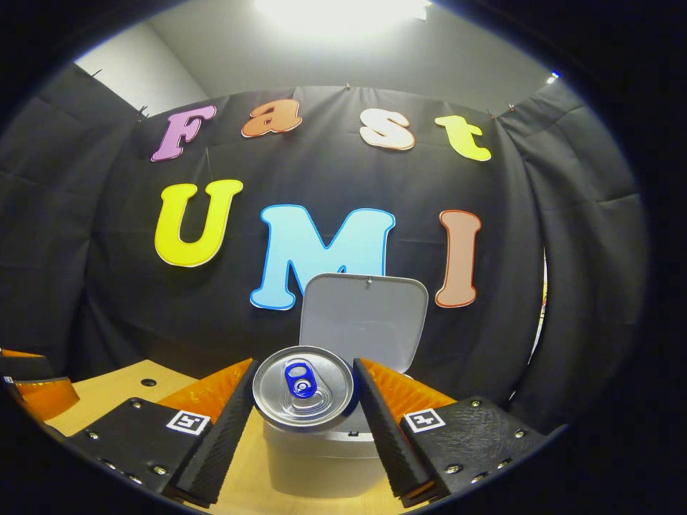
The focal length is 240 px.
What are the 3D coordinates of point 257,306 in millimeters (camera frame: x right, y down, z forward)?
(-206, 136, 513)

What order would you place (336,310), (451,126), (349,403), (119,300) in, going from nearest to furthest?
(349,403), (336,310), (119,300), (451,126)

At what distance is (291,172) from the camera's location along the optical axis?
59.1cm

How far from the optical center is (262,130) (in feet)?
2.083

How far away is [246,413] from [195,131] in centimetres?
97.2

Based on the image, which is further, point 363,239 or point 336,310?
point 363,239

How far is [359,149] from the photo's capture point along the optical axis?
0.619 meters

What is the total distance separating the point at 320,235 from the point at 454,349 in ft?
1.750

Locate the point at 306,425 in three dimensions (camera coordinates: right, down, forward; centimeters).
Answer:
(-1.4, 9.7, 8.6)

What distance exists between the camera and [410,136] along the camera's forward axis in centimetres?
64.6

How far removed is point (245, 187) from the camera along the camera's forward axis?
57.6 cm

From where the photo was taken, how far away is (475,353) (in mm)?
573

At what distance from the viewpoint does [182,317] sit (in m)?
0.517

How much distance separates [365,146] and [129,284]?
0.915m

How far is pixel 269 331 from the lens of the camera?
52.2cm

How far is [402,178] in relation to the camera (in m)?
0.598

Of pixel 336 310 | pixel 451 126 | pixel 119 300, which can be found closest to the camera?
pixel 336 310

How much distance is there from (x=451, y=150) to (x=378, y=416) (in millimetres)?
826

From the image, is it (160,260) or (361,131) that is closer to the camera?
(160,260)

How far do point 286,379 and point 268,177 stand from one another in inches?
24.06

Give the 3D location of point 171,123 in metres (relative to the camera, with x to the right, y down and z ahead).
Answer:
(-0.683, -0.669, 0.592)

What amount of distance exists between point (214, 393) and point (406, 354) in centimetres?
30.3

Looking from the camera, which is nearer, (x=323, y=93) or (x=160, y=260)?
(x=160, y=260)
